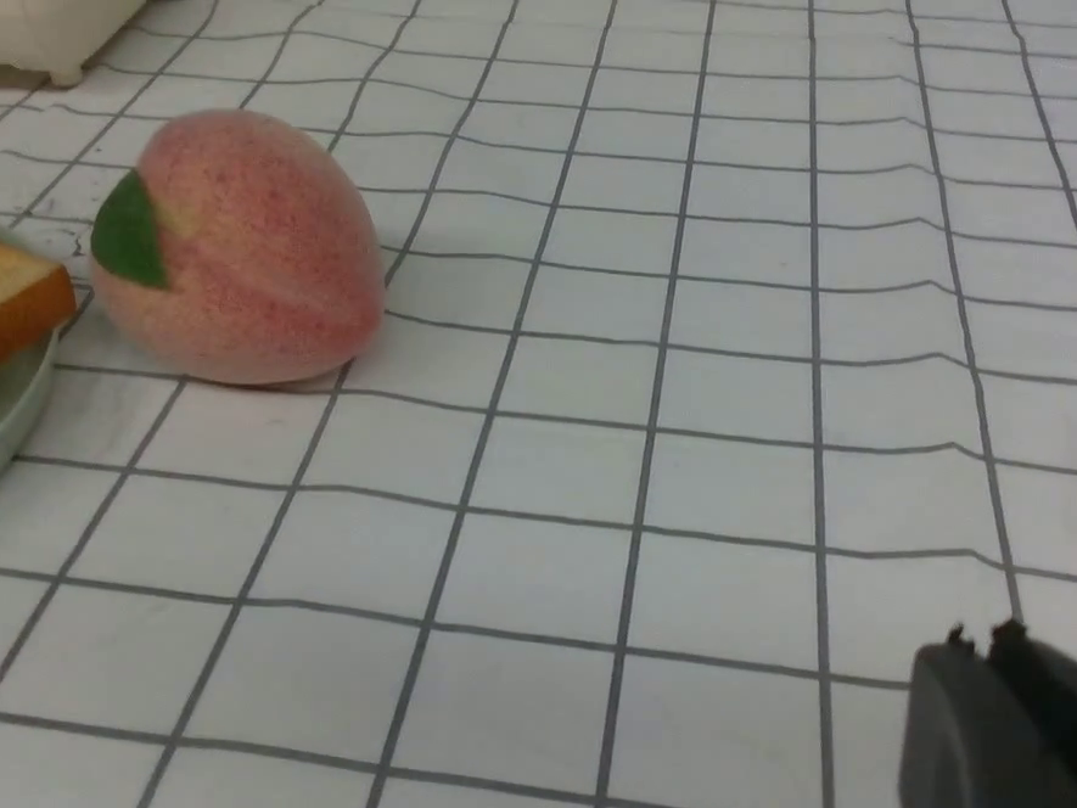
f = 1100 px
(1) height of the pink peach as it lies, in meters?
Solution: 0.074m
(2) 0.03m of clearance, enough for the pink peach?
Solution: no
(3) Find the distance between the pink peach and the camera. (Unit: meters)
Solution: 0.292m
